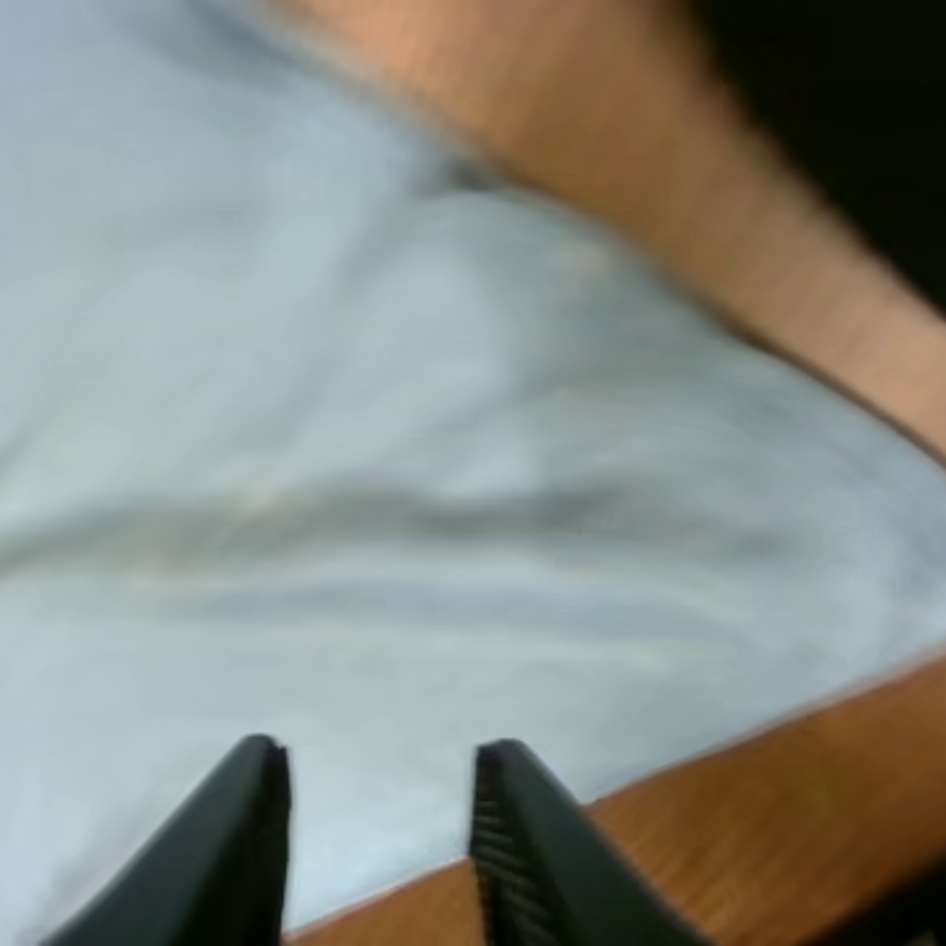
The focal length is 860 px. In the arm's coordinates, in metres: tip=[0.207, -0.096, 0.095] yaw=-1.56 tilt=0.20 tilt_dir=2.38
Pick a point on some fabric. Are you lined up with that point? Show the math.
Fabric: at (132, 429)
Where the gripper would land: (450, 367)
Error right in the image ≈ -0.075 m
Error up in the image ≈ -0.021 m
Image right, in the arm's axes = (cos(yaw), sin(yaw)) = (cos(-1.56), sin(-1.56)) = (0.011, -1.000)
Image up, in the arm's axes = (-sin(yaw), cos(yaw)) = (1.000, 0.011)
Move = error right * image right + error up * image up = -0.075 * (0.011, -1.000) + (-0.021) * (1.000, 0.011) = (-0.022, 0.075) m
Goal = tip + move = (0.207, -0.096) + (-0.022, 0.075) = (0.185, -0.021) m
Length of the move = sqrt((-0.022)^2 + 0.075^2) = 0.078 m
Lined up (within 0.02 m)? 0.078 >= 0.02, so no
